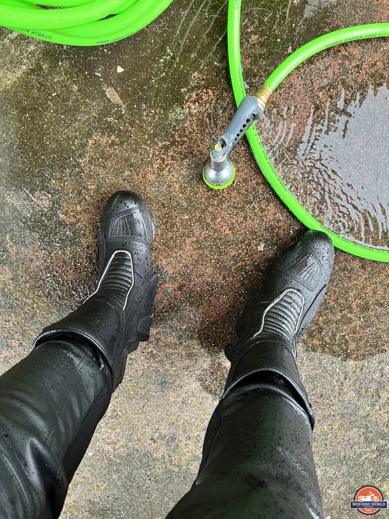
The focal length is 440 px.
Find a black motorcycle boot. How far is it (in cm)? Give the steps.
Position in the image: (115, 287)
Edges: (112, 387), (137, 195)
Apparent span = sqrt((137 - 112)**2 + (387 - 195)**2) = 194 px
Actual span ~ 36.6 cm
Depth = focal length * actual span / apparent span = 440 * 36.6 / 194 = 83.0 cm
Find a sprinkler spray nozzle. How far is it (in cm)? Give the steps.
Position in the image: (229, 141)
Edges: (210, 187), (255, 96)
Apparent span = sqrt((255 - 210)**2 + (187 - 96)**2) = 102 px
Actual span ~ 16.6 cm
Depth = focal length * actual span / apparent span = 440 * 16.6 / 102 = 71.6 cm
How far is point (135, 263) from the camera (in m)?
0.858
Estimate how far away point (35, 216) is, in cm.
88.5
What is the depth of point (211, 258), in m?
0.881
